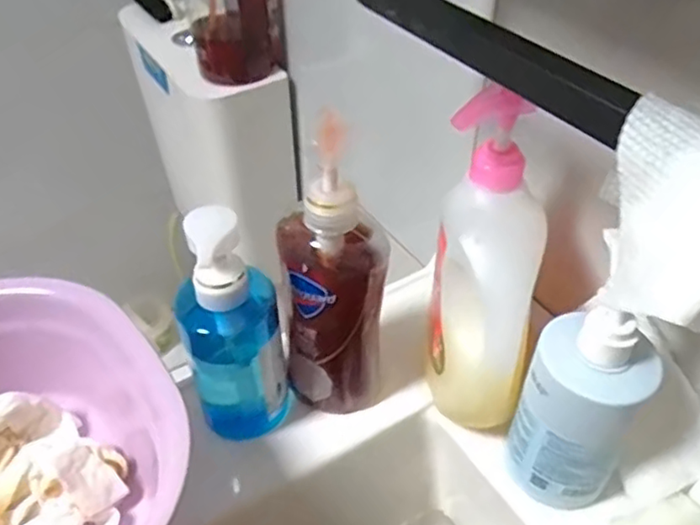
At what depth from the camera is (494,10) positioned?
0.467 m

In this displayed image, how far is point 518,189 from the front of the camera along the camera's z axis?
1.365 ft

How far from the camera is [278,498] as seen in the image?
467 millimetres

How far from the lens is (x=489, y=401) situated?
45.1 cm

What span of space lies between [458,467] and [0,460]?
1.152 ft

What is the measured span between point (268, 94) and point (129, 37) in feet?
0.838

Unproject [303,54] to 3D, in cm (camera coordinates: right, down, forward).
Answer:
(-5.9, -26.5, 80.3)

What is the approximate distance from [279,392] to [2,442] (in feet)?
0.653

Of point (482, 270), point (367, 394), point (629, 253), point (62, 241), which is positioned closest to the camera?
point (629, 253)

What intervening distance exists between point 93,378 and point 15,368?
56 mm

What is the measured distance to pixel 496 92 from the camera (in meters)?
0.390

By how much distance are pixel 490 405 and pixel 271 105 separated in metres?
0.511

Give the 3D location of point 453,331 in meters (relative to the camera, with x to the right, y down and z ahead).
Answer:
(0.074, 0.049, 0.447)

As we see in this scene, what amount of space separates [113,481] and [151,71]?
2.036ft

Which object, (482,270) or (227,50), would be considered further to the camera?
(227,50)

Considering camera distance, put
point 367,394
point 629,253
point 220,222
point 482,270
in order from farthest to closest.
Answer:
point 367,394 → point 482,270 → point 220,222 → point 629,253

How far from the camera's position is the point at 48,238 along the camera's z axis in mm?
1653

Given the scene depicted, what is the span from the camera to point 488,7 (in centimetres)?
46.2

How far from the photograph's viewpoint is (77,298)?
1.528 feet

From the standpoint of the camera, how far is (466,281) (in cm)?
42.2

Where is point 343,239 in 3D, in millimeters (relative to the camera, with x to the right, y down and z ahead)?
(-4, -15, 410)

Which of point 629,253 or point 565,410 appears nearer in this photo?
point 629,253

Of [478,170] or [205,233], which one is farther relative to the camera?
[478,170]
